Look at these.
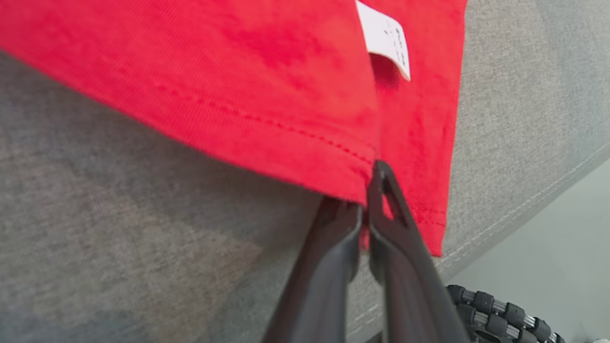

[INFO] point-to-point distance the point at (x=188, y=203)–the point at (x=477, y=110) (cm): 13
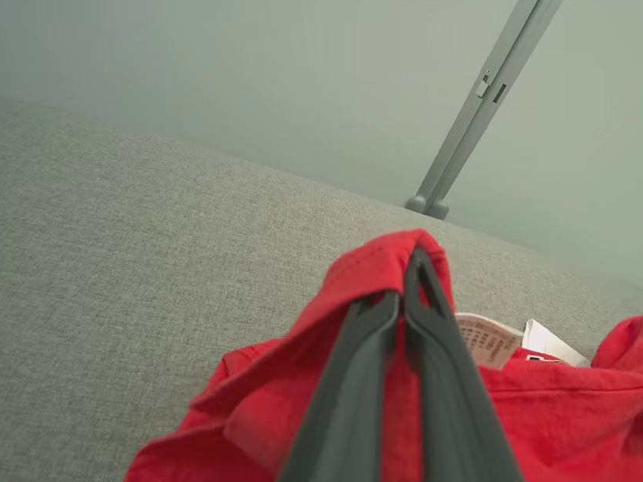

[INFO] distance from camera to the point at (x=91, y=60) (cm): 51
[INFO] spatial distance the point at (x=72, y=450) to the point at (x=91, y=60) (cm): 50
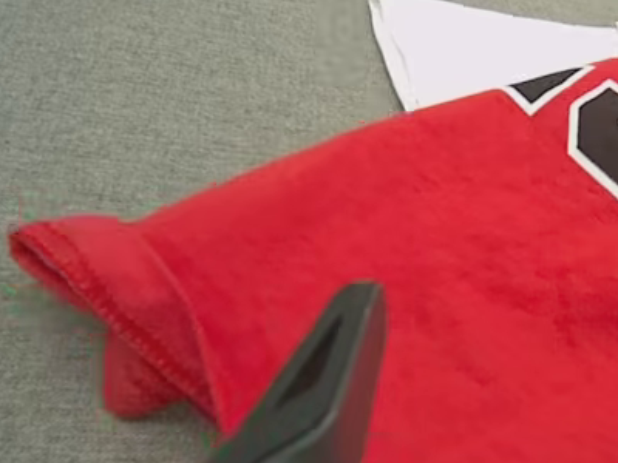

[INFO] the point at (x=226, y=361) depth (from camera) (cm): 18
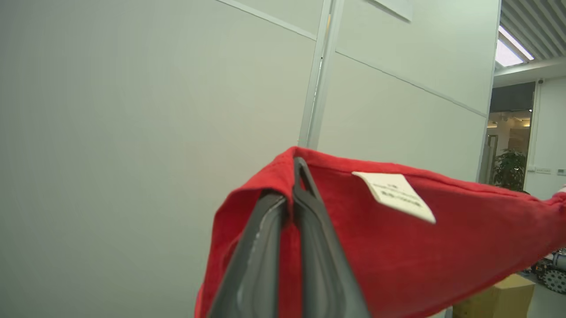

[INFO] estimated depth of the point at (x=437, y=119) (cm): 77
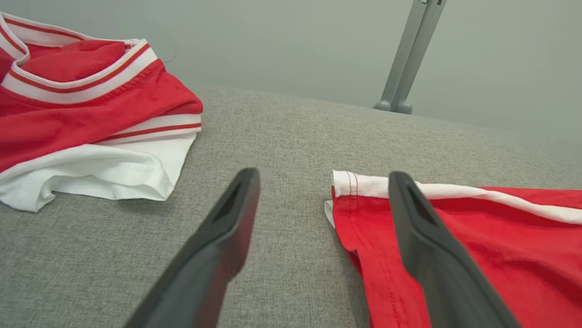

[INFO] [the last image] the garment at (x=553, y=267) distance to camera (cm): 20
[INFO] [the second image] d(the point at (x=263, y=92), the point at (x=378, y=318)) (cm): 54
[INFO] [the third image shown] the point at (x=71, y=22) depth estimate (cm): 27
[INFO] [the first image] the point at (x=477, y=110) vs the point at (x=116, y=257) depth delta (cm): 7
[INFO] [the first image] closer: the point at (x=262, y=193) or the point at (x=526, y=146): point at (x=262, y=193)
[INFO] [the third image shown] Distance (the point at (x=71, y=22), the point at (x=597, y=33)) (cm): 21
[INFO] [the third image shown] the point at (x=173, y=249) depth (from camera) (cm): 19
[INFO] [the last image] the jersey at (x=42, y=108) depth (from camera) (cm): 22
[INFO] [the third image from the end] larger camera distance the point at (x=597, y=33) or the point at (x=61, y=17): point at (x=597, y=33)
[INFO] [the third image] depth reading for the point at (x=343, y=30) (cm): 29
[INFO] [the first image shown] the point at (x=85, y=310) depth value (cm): 8
